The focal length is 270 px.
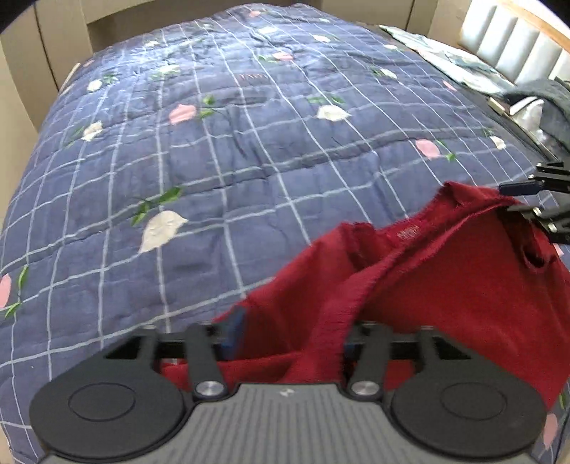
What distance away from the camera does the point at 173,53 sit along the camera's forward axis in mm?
497

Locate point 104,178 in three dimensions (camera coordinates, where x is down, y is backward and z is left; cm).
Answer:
(-8.6, -26.6, 23.2)

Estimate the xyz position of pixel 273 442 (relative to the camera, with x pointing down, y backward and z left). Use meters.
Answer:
(0.038, -0.042, 0.003)

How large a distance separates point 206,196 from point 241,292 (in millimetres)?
111

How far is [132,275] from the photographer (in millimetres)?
212

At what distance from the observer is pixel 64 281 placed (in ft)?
0.641

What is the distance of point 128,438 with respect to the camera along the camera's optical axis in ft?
0.118

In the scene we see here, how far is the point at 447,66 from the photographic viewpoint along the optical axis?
2.213 feet

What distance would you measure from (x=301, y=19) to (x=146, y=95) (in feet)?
2.180

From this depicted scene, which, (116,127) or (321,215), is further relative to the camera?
(116,127)

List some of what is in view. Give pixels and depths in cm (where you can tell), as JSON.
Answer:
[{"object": "padded headboard", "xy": [517, 46]}, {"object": "blue checked quilt", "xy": [214, 143], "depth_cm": 30.4}, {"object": "dark red garment", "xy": [445, 286]}, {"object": "grey jacket", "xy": [549, 104]}]

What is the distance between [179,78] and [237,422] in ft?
1.810

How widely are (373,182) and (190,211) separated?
20.7 cm

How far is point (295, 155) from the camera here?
1.006ft

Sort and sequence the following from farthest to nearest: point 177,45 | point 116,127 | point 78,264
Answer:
point 177,45 > point 116,127 > point 78,264

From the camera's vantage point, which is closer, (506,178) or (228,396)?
(228,396)

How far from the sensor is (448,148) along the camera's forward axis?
1.104 ft

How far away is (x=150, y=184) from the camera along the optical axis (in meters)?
0.264
